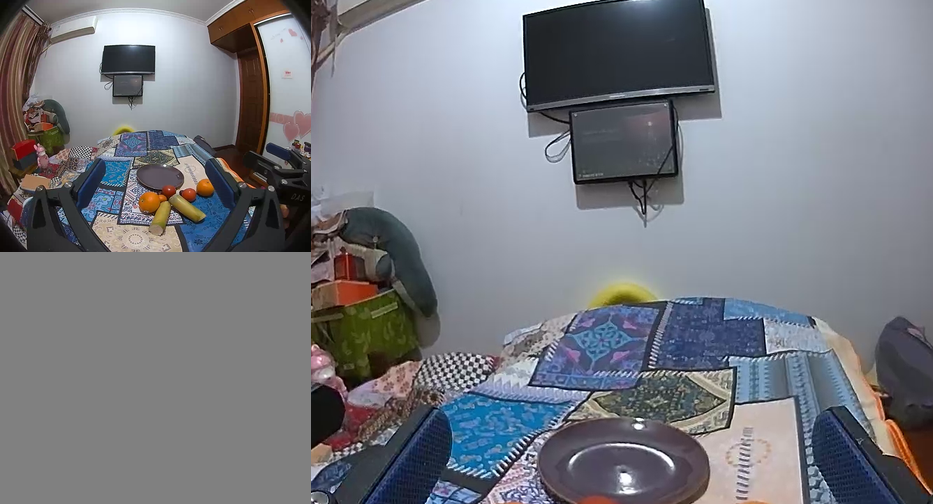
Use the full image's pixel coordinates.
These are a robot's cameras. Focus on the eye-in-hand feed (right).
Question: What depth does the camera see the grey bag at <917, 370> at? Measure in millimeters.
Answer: Its depth is about 1295 millimeters.

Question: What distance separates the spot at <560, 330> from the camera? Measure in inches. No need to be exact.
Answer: Around 36 inches.

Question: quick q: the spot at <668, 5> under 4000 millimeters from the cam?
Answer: yes

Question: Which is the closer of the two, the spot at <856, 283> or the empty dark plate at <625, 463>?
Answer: It looks like the empty dark plate at <625, 463> is nearer.

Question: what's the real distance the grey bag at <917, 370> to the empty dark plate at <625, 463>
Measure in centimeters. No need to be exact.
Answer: Somewhere around 140 centimeters.

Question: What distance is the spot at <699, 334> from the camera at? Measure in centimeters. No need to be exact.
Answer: Maybe 82 centimeters.

